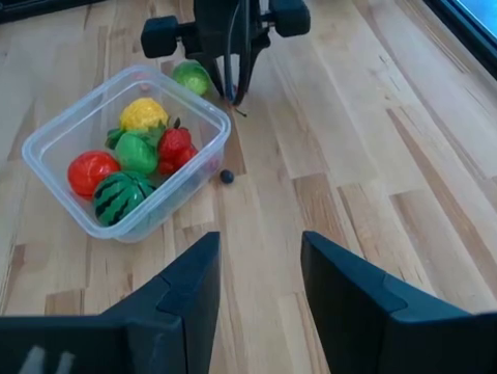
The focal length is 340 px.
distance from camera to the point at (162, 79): 39 centimeters.
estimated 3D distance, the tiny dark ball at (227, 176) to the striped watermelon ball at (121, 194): 12 centimeters.
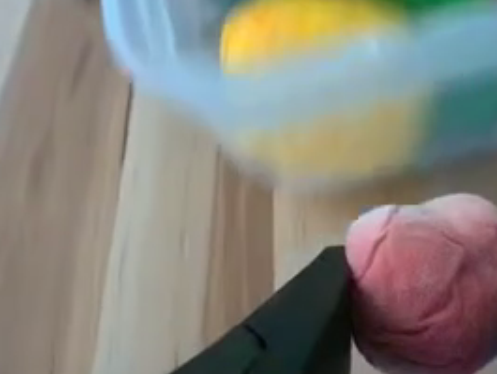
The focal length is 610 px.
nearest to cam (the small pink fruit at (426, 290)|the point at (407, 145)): The small pink fruit at (426, 290).
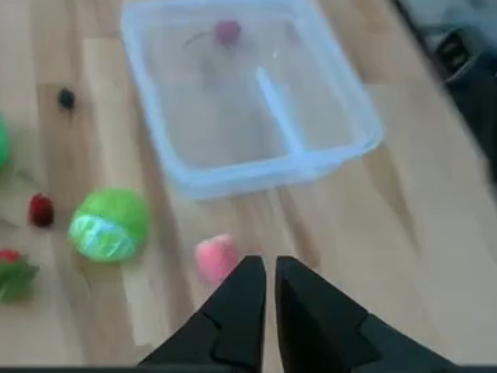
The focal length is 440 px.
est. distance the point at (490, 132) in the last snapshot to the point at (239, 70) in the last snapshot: 26 centimeters.
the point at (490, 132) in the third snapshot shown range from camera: 46 centimeters.
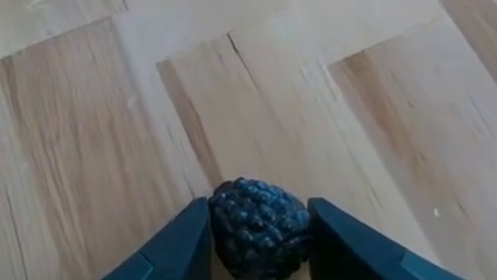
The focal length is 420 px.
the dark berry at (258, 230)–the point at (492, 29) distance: 10 centimeters.
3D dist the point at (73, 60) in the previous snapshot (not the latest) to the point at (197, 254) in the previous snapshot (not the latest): 21 centimeters.
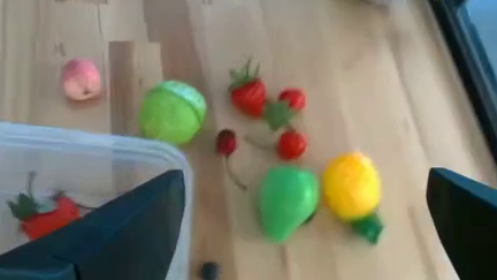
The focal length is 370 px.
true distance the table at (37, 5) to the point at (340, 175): 30 centimeters.
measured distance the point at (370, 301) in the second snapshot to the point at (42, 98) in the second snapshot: 15 centimeters.
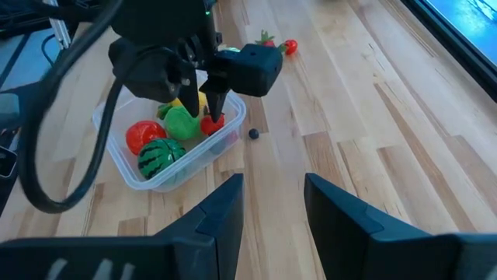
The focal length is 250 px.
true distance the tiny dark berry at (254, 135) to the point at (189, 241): 34 centimeters.
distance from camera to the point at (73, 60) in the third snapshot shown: 39 centimeters.
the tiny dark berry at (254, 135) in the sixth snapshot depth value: 38 centimeters.
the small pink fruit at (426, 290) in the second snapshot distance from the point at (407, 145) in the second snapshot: 6 centimeters.
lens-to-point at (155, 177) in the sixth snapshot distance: 30 centimeters.
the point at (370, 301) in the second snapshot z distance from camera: 9 centimeters.
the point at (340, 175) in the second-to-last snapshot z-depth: 32 centimeters.
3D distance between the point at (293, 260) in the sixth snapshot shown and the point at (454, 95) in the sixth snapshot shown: 35 centimeters.
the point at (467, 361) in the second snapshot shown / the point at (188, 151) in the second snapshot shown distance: 12 centimeters.
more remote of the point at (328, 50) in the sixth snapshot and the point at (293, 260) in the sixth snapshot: The point at (328, 50) in the sixth snapshot.
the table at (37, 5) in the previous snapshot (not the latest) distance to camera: 33 centimeters.
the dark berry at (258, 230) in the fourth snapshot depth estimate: 10 centimeters.
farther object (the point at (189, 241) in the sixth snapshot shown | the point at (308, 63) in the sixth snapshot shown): The point at (308, 63) in the sixth snapshot shown.
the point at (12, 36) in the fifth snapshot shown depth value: 32 centimeters.
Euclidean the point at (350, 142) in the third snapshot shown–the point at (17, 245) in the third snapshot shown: 26 centimeters.
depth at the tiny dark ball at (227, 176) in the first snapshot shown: 38 centimeters.
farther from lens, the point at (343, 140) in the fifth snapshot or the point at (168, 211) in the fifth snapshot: The point at (343, 140) in the fifth snapshot.
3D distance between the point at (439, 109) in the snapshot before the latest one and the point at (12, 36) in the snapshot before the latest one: 44 centimeters.
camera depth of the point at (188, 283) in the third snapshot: 31 centimeters.
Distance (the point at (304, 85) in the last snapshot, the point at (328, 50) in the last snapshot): 10 centimeters.
